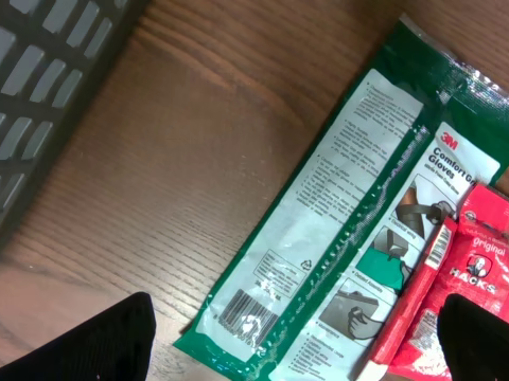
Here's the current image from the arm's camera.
Input: How far is the grey slatted plastic basket near 16,96 from the fingertips, broken down into sideways, up-down and forward-back?
Output: Left by 13.6 cm, then up by 4.0 cm, then forward by 9.9 cm.
Input: How far laterally do the gripper fingers have to travel to be aligned with the long green-and-white glove packet near 366,201?
Output: Right by 5.5 cm.
Input: how far forward along the approach axis is the red snack packet near 493,286 relative to the finger tips
Output: Roughly 12.2 cm.
Input: How far from the camera would you say the long green-and-white glove packet near 366,201 is?
Output: Roughly 25.9 cm.
